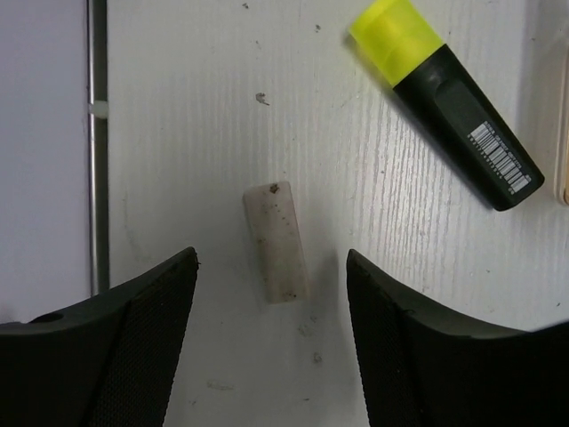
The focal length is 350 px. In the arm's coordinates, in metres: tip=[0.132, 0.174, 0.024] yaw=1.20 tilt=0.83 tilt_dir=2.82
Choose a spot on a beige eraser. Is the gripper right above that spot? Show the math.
Beige eraser: pixel (269, 205)
Where the gripper would land: (271, 254)
Gap right in the image: about 0.000 m
Gap up in the image: about 0.022 m
Image right, in the arm's axes = (cos(yaw), sin(yaw)) = (cos(1.20), sin(1.20)) = (0.362, 0.932)
Image up, in the arm's axes = (-sin(yaw), cos(yaw)) = (-0.932, 0.362)
Move = gap right * image right + gap up * image up = 0.000 * (0.362, 0.932) + 0.022 * (-0.932, 0.362) = (-0.021, 0.008) m
Goal = tip + move = (0.132, 0.174) + (-0.021, 0.008) = (0.111, 0.182) m
Length of the move = sqrt((-0.021)^2 + 0.008^2) = 0.022 m
Lined up (within 0.02 m)? 0.022 >= 0.02, so no
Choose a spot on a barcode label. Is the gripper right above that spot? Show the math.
Barcode label: pixel (484, 138)
Where the gripper would land: (271, 254)
Gap right in the image: about 0.090 m
Gap up in the image: about 0.052 m
Image right, in the arm's axes = (cos(yaw), sin(yaw)) = (cos(1.20), sin(1.20)) = (0.362, 0.932)
Image up, in the arm's axes = (-sin(yaw), cos(yaw)) = (-0.932, 0.362)
Move = gap right * image right + gap up * image up = 0.090 * (0.362, 0.932) + 0.052 * (-0.932, 0.362) = (-0.016, 0.103) m
Goal = tip + move = (0.132, 0.174) + (-0.016, 0.103) = (0.116, 0.277) m
Length of the move = sqrt((-0.016)^2 + 0.103^2) = 0.104 m
Lined up (within 0.02 m)? 0.104 >= 0.02, so no
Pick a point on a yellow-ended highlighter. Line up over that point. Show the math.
Yellow-ended highlighter: pixel (423, 71)
Where the gripper would land: (271, 254)
Gap right in the image: about 0.063 m
Gap up in the image: about 0.078 m
Image right, in the arm's axes = (cos(yaw), sin(yaw)) = (cos(1.20), sin(1.20)) = (0.362, 0.932)
Image up, in the arm's axes = (-sin(yaw), cos(yaw)) = (-0.932, 0.362)
Move = gap right * image right + gap up * image up = 0.063 * (0.362, 0.932) + 0.078 * (-0.932, 0.362) = (-0.050, 0.087) m
Goal = tip + move = (0.132, 0.174) + (-0.050, 0.087) = (0.082, 0.261) m
Length of the move = sqrt((-0.050)^2 + 0.087^2) = 0.100 m
Lined up before moving (within 0.02 m)? 0.100 >= 0.02, so no
